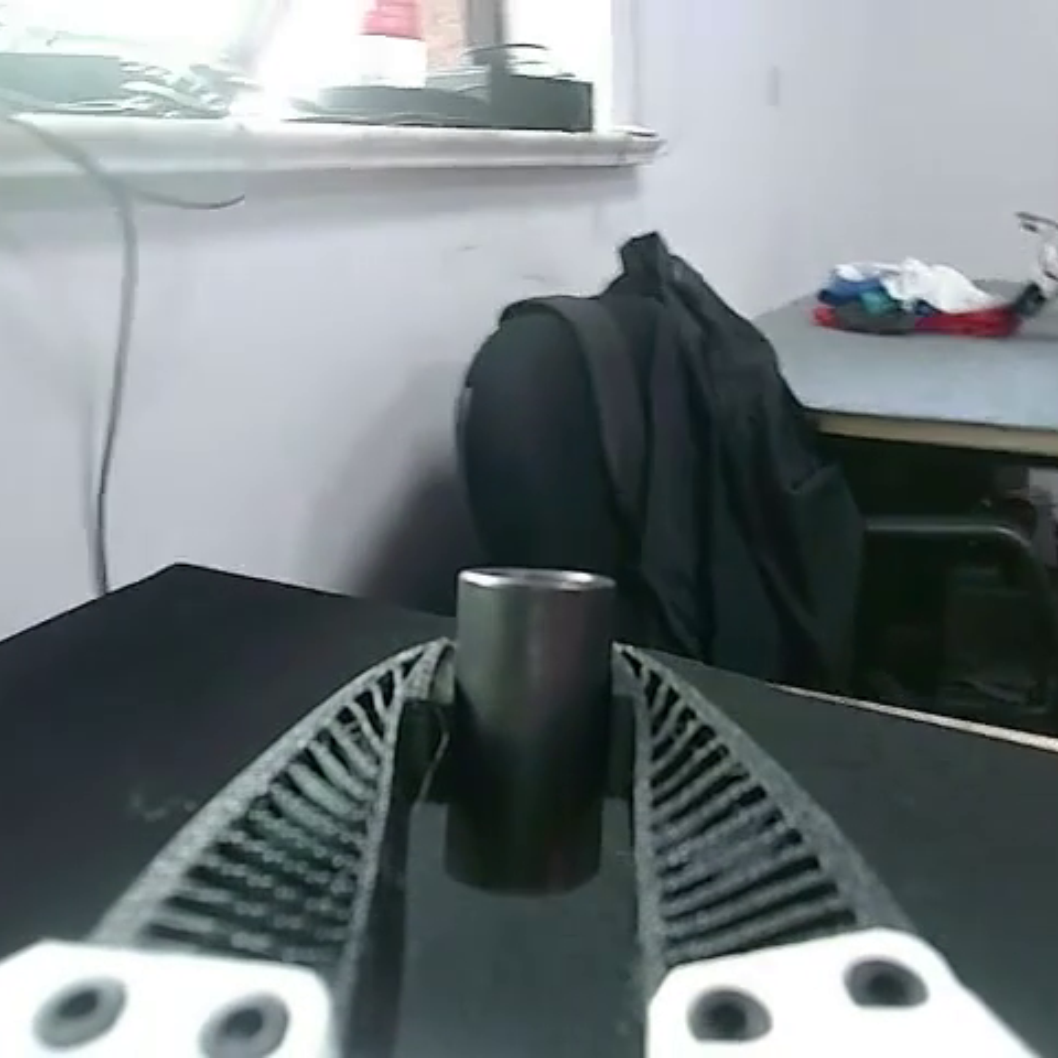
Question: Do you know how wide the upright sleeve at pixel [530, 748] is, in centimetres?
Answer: 1.9 centimetres

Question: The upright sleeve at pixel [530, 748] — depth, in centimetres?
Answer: 12.3 centimetres

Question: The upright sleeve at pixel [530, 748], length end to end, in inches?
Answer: 1.6 inches

